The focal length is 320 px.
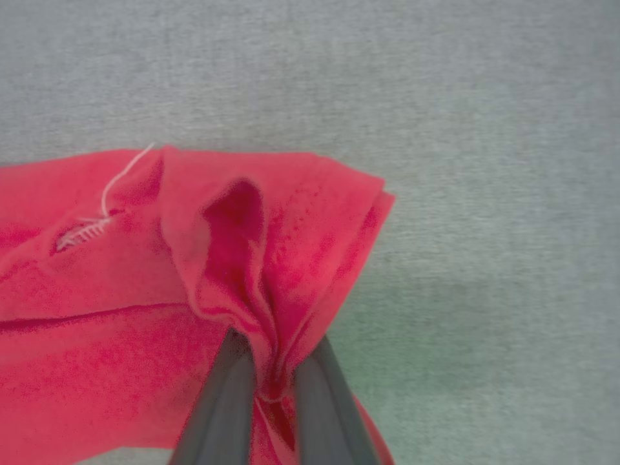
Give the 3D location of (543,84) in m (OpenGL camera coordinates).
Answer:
(0.098, 0.063, -0.145)

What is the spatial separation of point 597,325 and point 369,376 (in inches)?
3.58

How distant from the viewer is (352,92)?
0.451 ft

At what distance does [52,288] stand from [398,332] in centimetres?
13.7

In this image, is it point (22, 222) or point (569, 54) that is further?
point (569, 54)

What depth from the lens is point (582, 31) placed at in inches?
5.91

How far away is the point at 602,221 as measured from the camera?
0.139 m

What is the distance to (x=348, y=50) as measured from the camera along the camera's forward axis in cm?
14.0

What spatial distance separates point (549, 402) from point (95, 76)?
0.234m

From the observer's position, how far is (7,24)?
0.441 ft

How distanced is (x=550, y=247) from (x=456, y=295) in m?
0.042

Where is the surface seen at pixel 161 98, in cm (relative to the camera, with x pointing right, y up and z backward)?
(-6.5, 5.9, -13.2)

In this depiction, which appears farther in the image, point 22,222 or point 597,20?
point 597,20

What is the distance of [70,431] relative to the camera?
111 millimetres

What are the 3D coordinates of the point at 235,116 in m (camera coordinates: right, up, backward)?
(-0.031, 0.049, -0.133)

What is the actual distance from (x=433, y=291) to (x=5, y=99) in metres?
0.207

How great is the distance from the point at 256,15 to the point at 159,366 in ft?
0.505

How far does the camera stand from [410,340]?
131 mm

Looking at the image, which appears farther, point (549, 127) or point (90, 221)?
point (549, 127)

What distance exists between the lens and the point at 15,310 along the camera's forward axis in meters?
0.111

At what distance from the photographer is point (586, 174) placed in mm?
141
